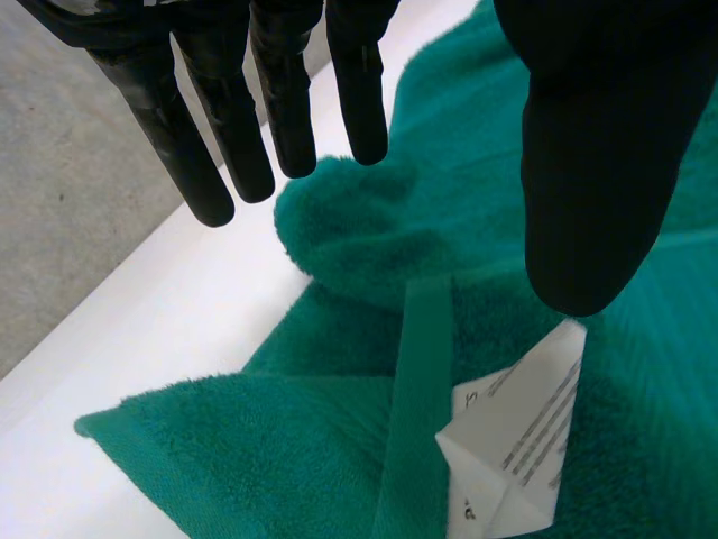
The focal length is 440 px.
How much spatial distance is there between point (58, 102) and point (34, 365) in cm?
29.7

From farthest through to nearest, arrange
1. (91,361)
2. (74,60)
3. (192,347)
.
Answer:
1. (74,60)
2. (91,361)
3. (192,347)

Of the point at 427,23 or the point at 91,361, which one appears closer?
the point at 91,361

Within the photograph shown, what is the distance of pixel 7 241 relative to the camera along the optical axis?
0.494 metres

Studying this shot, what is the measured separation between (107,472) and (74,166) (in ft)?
1.254

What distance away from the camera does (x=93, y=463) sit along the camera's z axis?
0.972 ft

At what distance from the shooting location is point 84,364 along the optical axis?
41.8 cm

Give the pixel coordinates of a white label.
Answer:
(516, 444)

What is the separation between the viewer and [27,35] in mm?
460

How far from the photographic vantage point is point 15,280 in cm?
50.7

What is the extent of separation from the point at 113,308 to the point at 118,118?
230 millimetres

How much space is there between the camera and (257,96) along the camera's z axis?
609mm

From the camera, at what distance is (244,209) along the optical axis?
0.455 m

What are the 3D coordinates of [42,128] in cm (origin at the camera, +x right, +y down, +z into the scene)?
(-35.4, -16.1, 48.6)

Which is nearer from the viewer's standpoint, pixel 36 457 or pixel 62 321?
pixel 36 457

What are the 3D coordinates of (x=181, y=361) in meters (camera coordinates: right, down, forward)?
(-0.132, 0.065, 0.324)

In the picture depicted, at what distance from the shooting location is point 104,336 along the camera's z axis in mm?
434

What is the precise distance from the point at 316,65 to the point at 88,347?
479 millimetres
